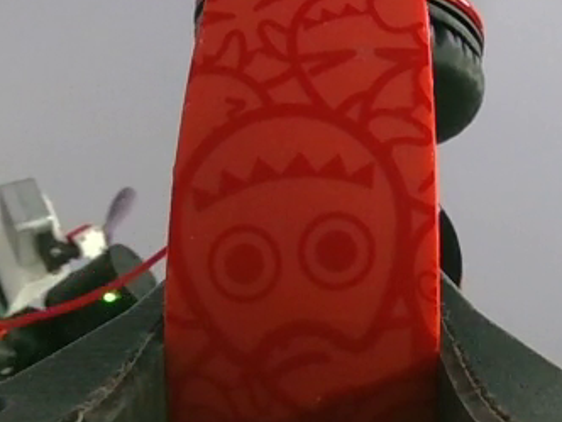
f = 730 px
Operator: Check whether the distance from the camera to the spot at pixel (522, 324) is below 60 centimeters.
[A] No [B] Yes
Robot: A
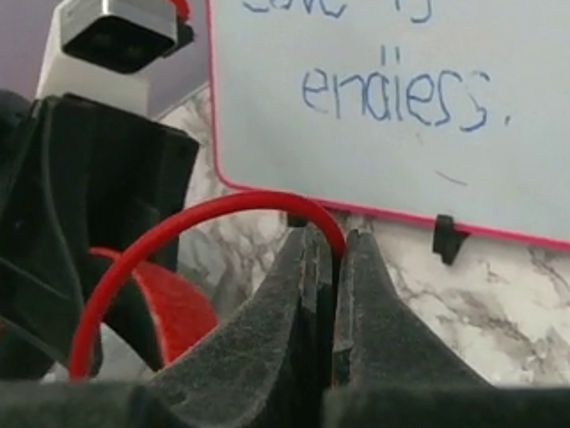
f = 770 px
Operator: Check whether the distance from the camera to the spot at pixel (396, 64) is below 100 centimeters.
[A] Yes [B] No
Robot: A
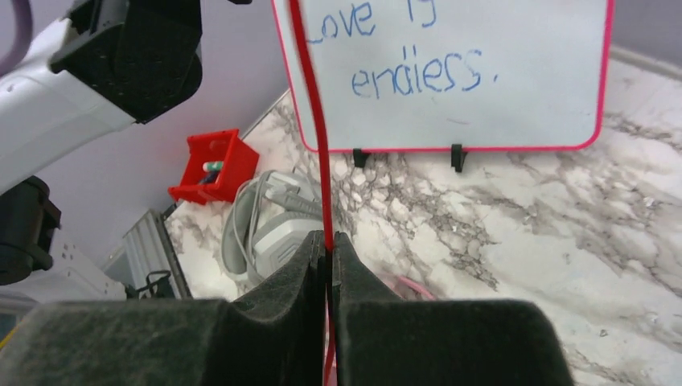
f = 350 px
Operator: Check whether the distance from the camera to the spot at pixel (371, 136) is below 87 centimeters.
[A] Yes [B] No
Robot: A
